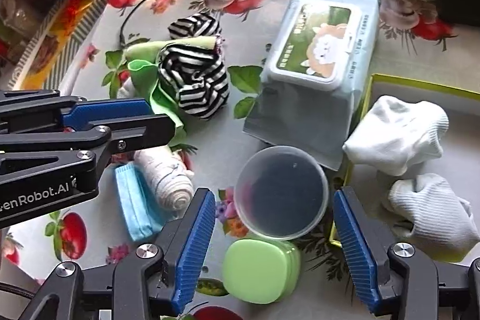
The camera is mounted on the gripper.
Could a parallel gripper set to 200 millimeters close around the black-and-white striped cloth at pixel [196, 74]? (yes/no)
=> Yes.
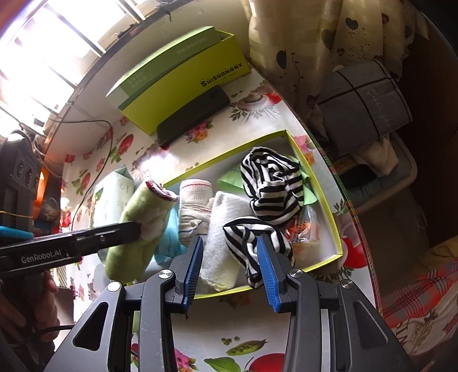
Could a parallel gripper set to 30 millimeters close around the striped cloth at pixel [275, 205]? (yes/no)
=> No.
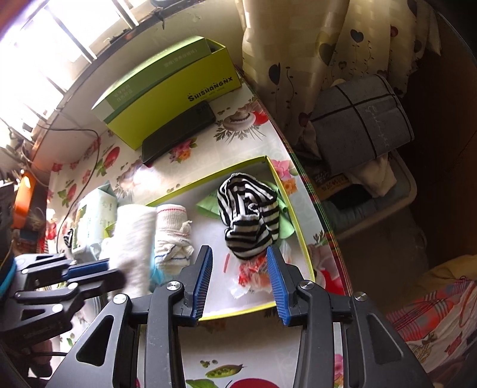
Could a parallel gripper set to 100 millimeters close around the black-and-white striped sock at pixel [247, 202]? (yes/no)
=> Yes.
